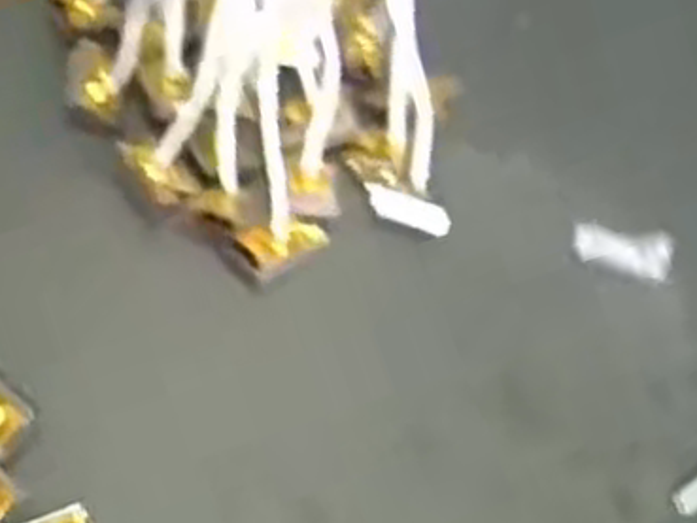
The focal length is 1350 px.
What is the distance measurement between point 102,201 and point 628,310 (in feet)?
0.78

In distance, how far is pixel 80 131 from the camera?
0.62 metres

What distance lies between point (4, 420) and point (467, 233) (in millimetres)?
221

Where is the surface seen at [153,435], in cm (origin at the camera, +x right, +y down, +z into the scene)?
(-8.5, 7.7, 58.6)

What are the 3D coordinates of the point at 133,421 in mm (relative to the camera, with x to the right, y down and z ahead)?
(-95, 71, 588)

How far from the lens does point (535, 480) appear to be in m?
0.56

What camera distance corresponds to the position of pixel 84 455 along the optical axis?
0.58 meters

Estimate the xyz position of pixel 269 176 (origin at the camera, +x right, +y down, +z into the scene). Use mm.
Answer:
(-35, -37, 591)

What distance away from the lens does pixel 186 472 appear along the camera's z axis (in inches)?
22.84

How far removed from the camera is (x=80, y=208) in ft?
2.03

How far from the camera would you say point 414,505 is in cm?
57.1

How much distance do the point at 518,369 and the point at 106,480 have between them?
18.3 cm

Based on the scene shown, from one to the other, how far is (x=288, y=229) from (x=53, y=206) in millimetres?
113

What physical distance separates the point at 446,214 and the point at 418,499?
0.12 meters

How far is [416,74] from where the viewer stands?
0.59 m

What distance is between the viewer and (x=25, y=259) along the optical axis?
0.61 metres

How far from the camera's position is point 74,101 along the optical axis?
1.969 ft

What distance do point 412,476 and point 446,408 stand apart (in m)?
0.03
